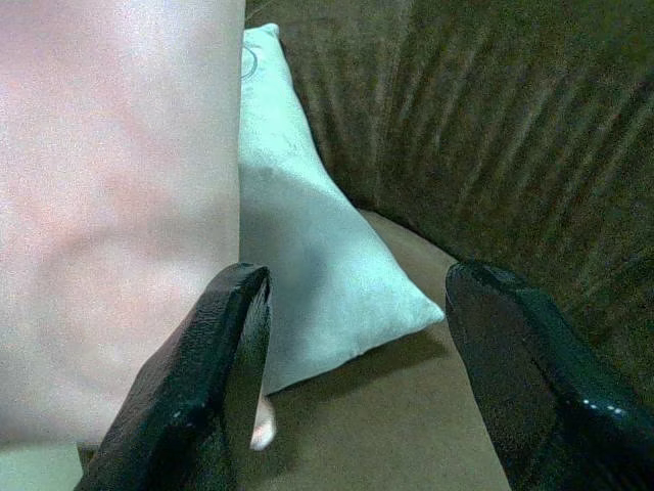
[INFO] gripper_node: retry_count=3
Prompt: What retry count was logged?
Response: The logged retry count is 3.

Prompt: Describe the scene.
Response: A pale cushion lies on a brown surface beside dark, ribbed brown upholstery. Two dark gripper fingers reach in from the bottom, and a blurry, pinkish-white patterned surface fills the left side close to the camera.

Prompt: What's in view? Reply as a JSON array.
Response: ["pale cushion", "dark brown ribbed upholstery", "brown surface", "two dark gripper fingers", "blurry pinkish-white patterned surface"]

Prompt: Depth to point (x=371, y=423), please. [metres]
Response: Approximately 0.408 m.

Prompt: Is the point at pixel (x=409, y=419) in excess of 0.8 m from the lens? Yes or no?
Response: No.

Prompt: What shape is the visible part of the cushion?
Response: The visible part is roughly triangular, with a pointed corner on the right.

